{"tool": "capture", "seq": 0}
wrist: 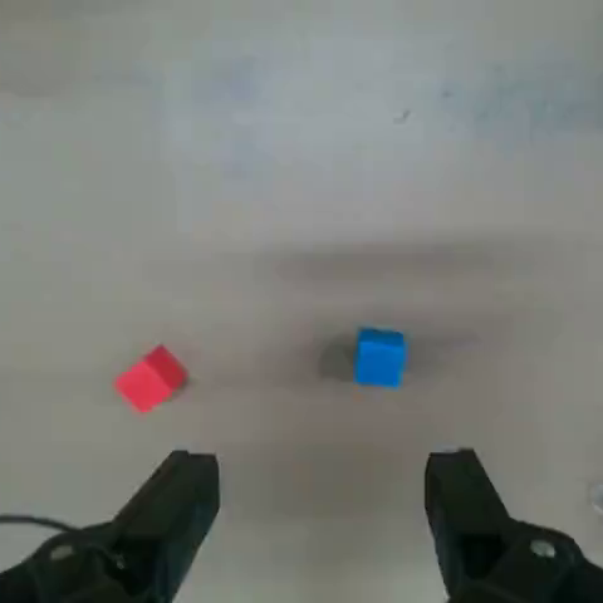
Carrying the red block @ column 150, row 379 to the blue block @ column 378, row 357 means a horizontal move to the right in the frame.
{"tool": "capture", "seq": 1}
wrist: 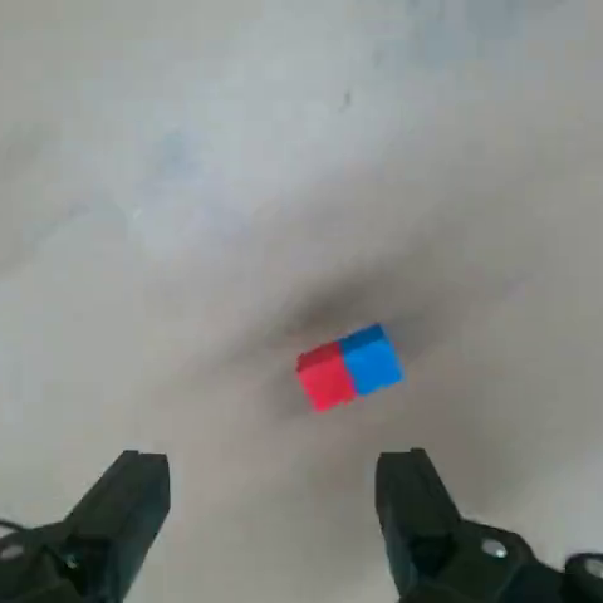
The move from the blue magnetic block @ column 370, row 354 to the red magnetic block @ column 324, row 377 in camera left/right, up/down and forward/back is 32mm to the left, 17mm down and 3mm forward.
